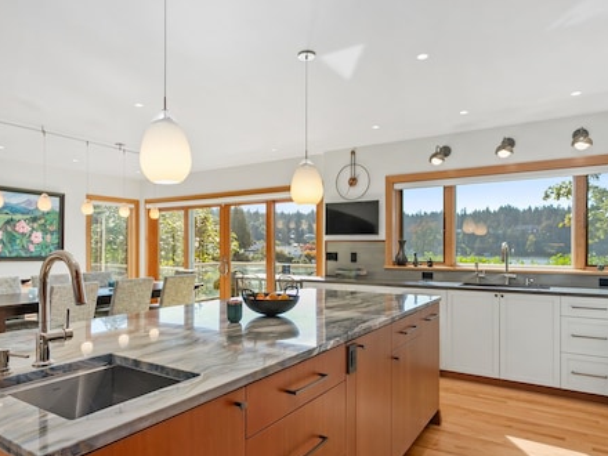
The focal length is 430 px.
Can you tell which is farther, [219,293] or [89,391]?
[219,293]

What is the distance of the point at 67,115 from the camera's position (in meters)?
4.03

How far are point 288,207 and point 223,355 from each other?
504 centimetres

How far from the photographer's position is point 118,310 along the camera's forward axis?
398 centimetres

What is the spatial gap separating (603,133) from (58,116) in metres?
5.12

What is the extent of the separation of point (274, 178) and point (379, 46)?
12.4 ft

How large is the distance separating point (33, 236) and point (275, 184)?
3.69m

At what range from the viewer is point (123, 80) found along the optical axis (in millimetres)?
3214

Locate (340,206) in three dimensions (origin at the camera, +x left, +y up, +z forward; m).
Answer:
(-0.46, 0.26, 5.48)

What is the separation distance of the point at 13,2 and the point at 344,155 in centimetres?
392

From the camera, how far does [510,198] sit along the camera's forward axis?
4694 millimetres

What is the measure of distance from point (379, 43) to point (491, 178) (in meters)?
2.53

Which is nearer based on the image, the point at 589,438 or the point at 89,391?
the point at 89,391

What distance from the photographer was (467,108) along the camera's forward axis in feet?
13.1

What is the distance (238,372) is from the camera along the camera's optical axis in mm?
1245

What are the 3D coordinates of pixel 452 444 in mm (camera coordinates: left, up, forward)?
(-977, -1433, 2813)

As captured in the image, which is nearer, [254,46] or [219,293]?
[254,46]

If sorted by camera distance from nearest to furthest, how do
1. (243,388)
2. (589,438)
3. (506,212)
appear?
(243,388)
(589,438)
(506,212)

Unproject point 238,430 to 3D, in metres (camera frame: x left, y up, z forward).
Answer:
(0.19, -0.58, 1.19)

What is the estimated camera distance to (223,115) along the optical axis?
412 centimetres

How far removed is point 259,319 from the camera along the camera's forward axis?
2174 mm

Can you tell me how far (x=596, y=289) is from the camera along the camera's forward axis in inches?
157

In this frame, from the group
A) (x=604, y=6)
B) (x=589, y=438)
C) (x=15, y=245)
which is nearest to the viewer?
(x=604, y=6)
